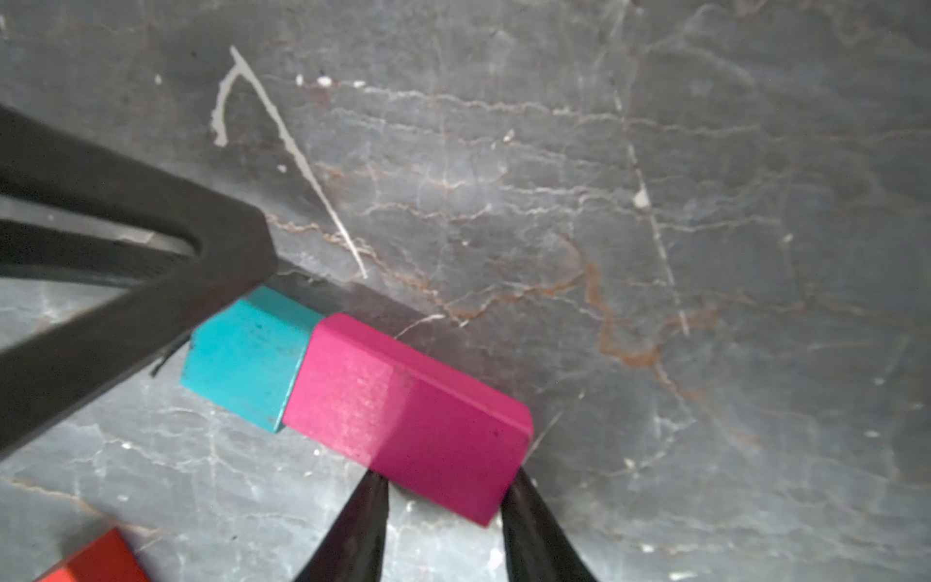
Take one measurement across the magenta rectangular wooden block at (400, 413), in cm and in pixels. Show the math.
True size: about 5.8 cm
Endpoints: (302, 364), (516, 471)
Apparent size = sqrt((516 - 302)^2 + (471 - 364)^2) = 239 px
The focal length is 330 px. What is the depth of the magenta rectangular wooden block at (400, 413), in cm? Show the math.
Distance from the camera = focal length * true size / apparent size = 330 * 5.8 / 239 = 8.0 cm
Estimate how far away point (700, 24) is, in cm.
7.8
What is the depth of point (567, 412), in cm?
9.3
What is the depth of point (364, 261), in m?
0.09
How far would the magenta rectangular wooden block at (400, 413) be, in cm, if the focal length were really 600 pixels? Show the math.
Distance from the camera = focal length * true size / apparent size = 600 * 5.8 / 239 = 14.6 cm
